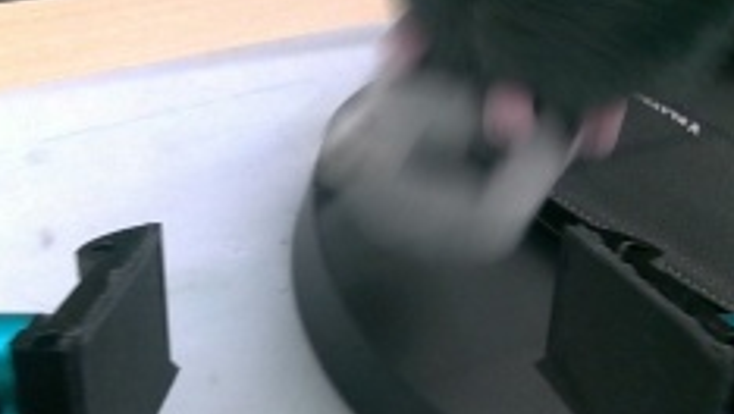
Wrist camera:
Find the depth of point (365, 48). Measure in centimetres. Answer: 29 cm
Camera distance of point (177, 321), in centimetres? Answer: 18 cm
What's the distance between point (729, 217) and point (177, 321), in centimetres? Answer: 19 cm
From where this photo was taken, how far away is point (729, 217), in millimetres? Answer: 246 mm
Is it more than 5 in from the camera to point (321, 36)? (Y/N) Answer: Y
